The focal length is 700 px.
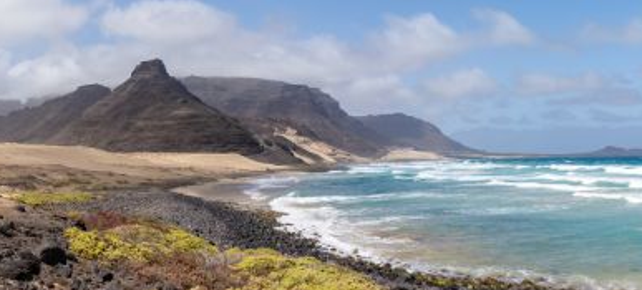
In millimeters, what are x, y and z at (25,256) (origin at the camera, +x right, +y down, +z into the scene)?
(-6195, 2343, 15055)

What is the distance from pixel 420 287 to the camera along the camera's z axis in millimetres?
20903

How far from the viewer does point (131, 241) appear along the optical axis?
20.0m

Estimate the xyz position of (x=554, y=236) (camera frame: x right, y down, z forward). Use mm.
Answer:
(11289, 4411, 33506)

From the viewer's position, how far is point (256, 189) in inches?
2842

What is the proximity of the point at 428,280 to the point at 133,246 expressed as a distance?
10078mm

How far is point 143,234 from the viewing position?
2109 cm

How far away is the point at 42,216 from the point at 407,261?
1395 centimetres

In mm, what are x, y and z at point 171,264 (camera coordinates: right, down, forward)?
(-3413, 2747, 16296)

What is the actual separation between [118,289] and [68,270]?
1.85 meters

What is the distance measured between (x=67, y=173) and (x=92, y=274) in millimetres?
59222

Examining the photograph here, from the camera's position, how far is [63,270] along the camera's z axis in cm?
1513

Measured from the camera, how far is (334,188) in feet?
251

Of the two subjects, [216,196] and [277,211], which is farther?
[216,196]

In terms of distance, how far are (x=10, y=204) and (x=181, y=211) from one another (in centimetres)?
1798

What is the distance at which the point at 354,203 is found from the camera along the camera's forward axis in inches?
2196

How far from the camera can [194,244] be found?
72.8 ft

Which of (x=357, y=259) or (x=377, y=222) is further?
(x=377, y=222)

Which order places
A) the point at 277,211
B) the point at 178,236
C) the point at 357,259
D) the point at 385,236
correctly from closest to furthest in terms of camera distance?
the point at 178,236 → the point at 357,259 → the point at 385,236 → the point at 277,211

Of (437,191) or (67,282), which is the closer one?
(67,282)

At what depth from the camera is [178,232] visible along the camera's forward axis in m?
23.5

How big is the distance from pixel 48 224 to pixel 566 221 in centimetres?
2861

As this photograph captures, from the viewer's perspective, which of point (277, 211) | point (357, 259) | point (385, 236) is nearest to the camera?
point (357, 259)
